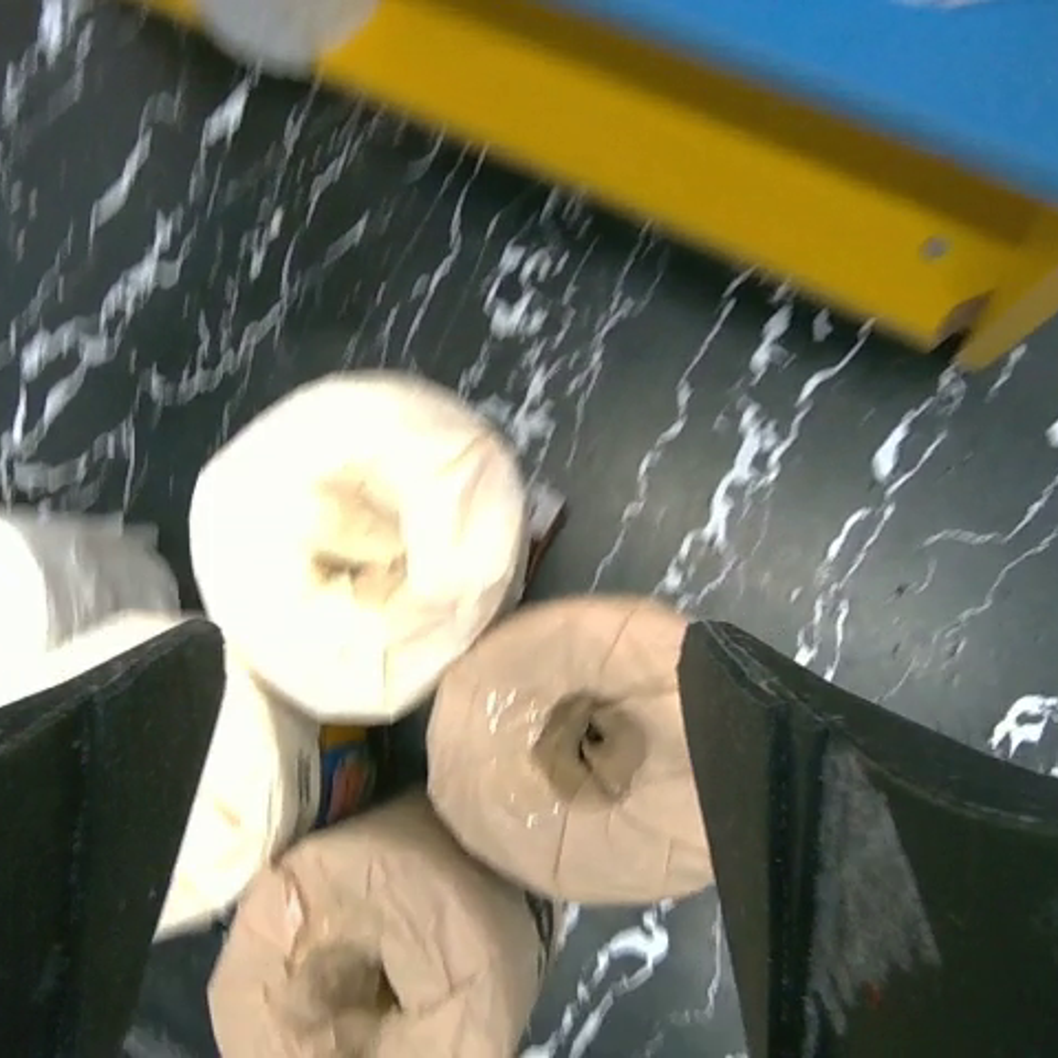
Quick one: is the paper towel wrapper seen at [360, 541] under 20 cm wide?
Yes.
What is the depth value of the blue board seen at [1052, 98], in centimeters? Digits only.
24.1
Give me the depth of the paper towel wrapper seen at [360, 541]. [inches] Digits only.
12.0
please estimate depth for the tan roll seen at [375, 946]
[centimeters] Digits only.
27.8
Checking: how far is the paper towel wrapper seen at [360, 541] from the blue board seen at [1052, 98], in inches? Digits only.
9.8
